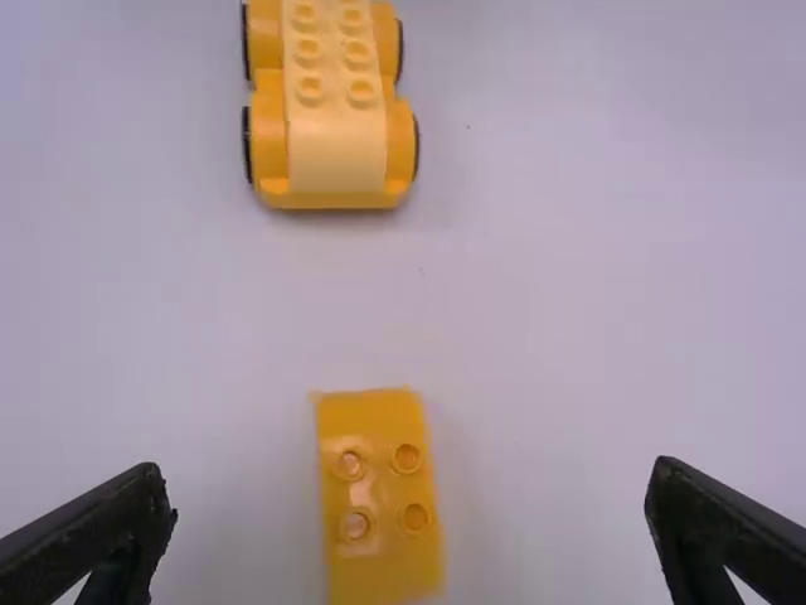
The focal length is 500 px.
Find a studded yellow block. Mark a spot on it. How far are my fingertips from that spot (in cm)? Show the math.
Where the fingertips would meet: at (408, 489), depth ≈ 9.5 cm
Studded yellow block: at (380, 499), depth ≈ 13.3 cm
Ahead = object depth − fingertip depth = 13.3 − 9.5 = 3.8 cm
Right of the fingertips ≈ -0.7 cm
Down from the fingertips ≈ 1.7 cm
Straight-line distance = √(ahead² + right² + down²) = √(3.8² + (-0.7)² + 1.7²) = 4.2 cm
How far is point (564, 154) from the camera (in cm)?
22.1
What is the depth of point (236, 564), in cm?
14.2
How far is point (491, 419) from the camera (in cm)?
17.2
